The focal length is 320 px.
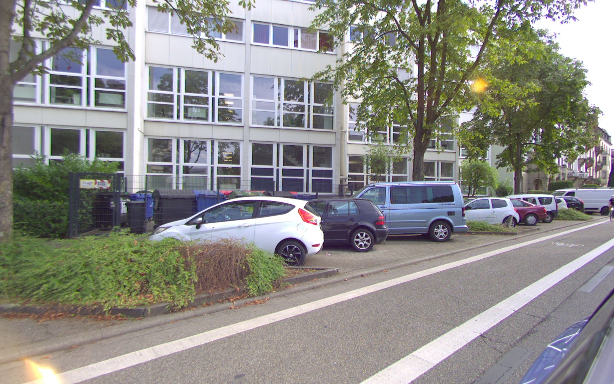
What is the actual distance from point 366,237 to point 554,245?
5891mm

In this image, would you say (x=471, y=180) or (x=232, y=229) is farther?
(x=471, y=180)

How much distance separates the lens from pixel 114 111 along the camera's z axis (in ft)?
48.8

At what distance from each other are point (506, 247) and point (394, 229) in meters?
3.17

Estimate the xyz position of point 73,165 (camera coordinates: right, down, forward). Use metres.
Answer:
(-7.70, -0.74, 10.66)

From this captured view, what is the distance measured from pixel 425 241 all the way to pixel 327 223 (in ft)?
12.5

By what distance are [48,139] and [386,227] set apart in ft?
63.0

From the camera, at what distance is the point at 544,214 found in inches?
649

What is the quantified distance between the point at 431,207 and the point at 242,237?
6.72 m

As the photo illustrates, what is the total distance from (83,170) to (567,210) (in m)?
27.3

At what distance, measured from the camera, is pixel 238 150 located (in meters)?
19.9

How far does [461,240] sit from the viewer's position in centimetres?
1050

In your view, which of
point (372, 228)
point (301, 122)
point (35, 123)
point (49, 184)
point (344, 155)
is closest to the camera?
point (372, 228)

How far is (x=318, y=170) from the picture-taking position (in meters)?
18.9

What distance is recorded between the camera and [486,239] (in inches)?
416

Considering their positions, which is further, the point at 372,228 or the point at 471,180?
the point at 471,180

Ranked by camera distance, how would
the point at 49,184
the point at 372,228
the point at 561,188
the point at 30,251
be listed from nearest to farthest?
1. the point at 30,251
2. the point at 372,228
3. the point at 49,184
4. the point at 561,188

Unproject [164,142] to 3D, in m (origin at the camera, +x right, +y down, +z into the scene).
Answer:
(-8.59, -2.75, 19.76)

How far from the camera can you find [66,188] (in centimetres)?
988

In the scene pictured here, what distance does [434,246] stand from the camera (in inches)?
360

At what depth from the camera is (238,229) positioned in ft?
21.4

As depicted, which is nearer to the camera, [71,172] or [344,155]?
[71,172]

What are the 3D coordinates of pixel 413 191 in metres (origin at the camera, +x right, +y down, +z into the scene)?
(3.66, 0.09, 10.56)
